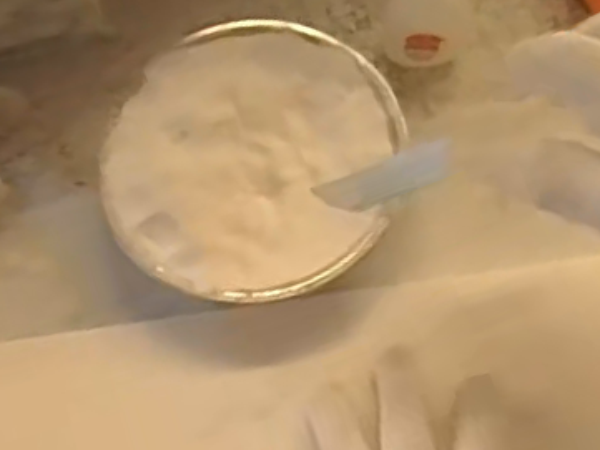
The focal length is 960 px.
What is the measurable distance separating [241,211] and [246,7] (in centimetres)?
16.2

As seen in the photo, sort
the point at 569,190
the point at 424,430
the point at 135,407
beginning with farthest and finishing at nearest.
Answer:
the point at 135,407, the point at 424,430, the point at 569,190

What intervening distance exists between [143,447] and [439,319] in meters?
0.155

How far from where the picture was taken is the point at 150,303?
1.619 feet

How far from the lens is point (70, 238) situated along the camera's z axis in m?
0.508

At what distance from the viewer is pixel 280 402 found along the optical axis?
1.525 ft

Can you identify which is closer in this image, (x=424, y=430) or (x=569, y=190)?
(x=569, y=190)

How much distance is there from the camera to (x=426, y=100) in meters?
0.536

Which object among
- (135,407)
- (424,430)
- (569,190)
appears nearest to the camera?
(569,190)

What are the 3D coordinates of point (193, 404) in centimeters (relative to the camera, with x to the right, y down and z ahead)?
(-5.2, 8.7, 47.1)

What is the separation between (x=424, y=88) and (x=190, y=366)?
0.657ft

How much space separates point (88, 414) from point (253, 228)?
0.394 ft

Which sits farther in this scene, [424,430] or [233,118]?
[233,118]

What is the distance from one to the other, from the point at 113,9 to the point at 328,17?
0.435 feet

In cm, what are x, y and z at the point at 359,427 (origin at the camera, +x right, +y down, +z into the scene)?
(2.7, 9.1, 43.9)

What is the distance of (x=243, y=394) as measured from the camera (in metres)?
0.470

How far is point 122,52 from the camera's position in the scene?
0.560 metres

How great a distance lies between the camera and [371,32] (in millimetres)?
544

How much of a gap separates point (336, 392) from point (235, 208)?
9.9 cm

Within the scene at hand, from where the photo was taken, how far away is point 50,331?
0.481 m

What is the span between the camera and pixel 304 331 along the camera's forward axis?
48.3 cm

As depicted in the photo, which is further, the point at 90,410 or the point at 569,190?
the point at 90,410

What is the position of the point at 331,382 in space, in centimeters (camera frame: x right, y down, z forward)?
(1.5, 7.4, 45.9)
